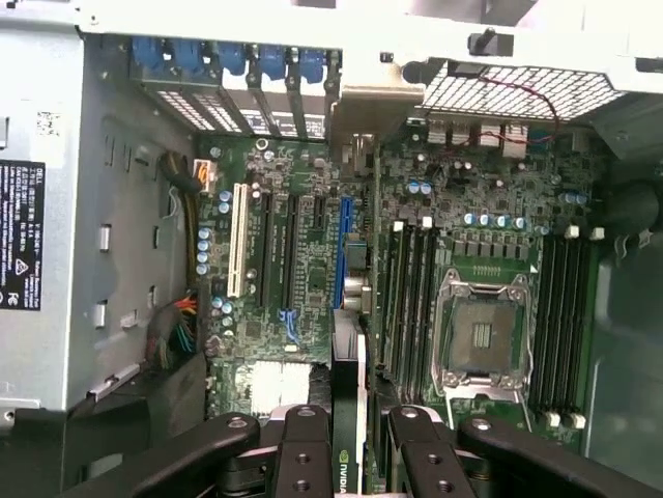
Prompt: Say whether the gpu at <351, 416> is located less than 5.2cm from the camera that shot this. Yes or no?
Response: No.

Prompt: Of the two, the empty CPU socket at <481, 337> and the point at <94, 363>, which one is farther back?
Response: The empty CPU socket at <481, 337>.

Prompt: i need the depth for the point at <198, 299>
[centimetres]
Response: Roughly 29.9cm.

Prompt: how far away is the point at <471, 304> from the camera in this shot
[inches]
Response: Roughly 12.8in.

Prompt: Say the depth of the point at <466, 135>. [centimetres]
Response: Roughly 30.5cm.

